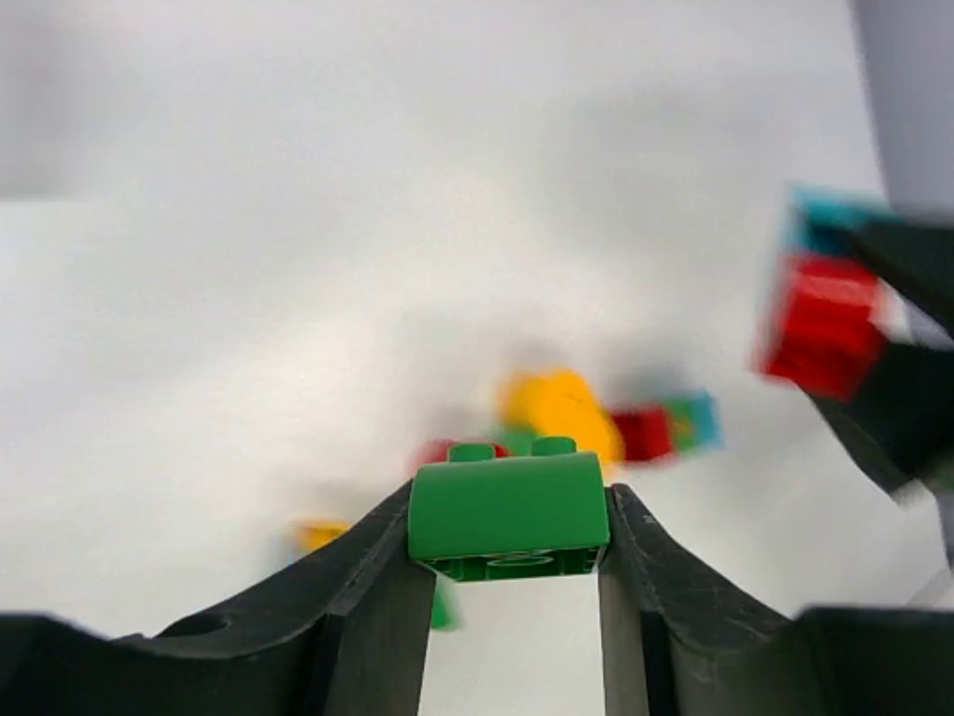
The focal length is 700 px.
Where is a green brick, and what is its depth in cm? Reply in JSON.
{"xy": [509, 505], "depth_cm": 11.2}
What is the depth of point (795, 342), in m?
0.231
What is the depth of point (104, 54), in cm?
25.5
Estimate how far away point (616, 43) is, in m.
0.412
